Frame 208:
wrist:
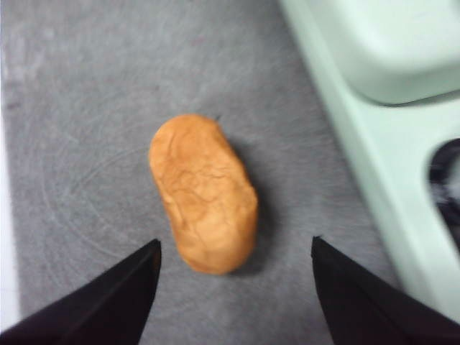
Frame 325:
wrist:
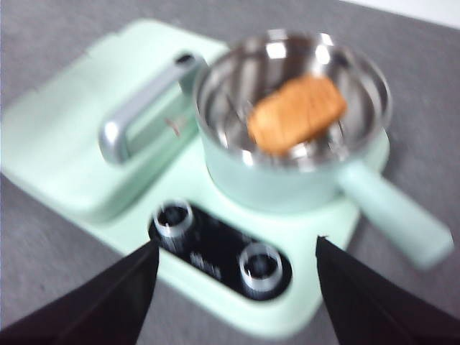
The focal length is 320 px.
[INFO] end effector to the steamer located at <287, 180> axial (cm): 12
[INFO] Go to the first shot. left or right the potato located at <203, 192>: left
